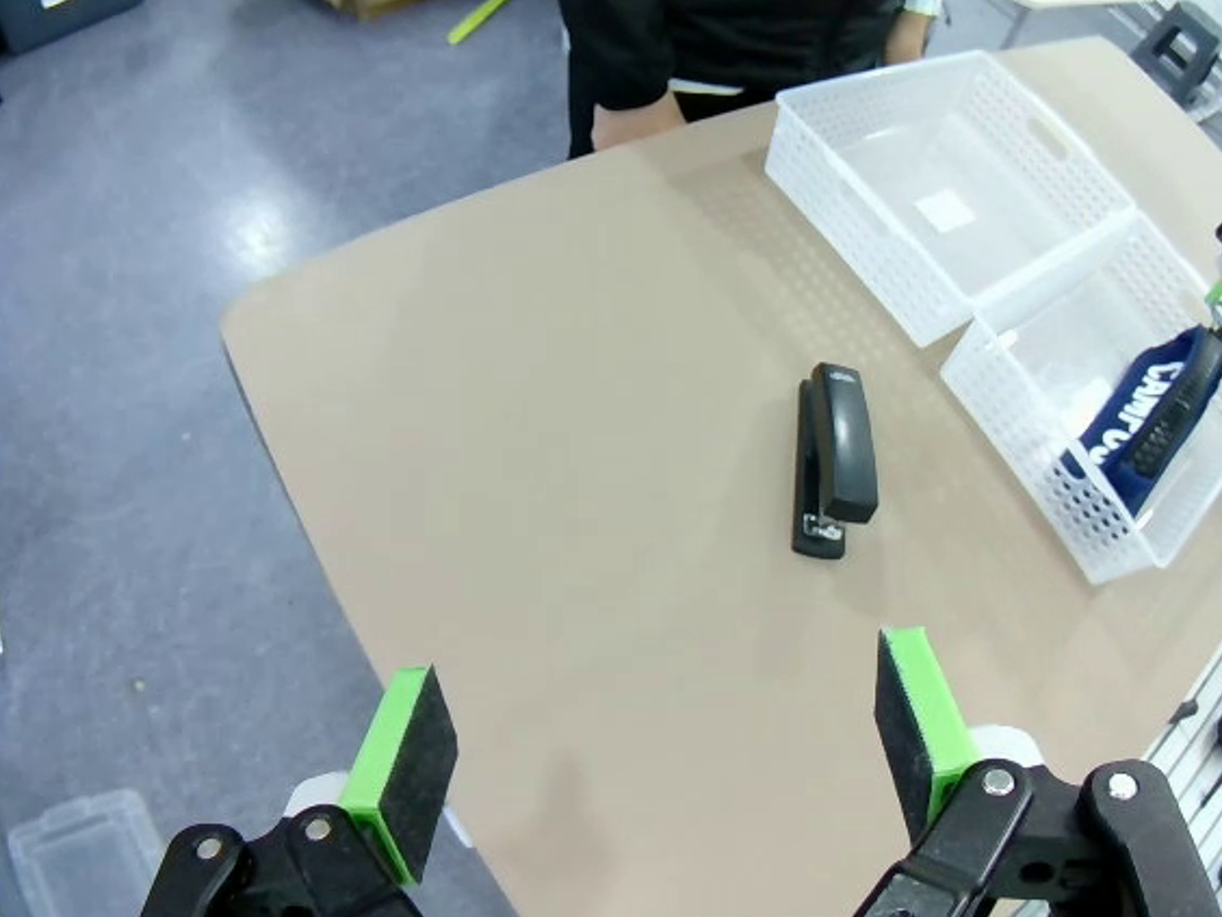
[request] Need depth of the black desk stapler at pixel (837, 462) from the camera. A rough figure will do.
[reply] Looks like 42 cm.
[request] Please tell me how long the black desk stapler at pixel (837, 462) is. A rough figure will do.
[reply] It measures roughly 12 cm.
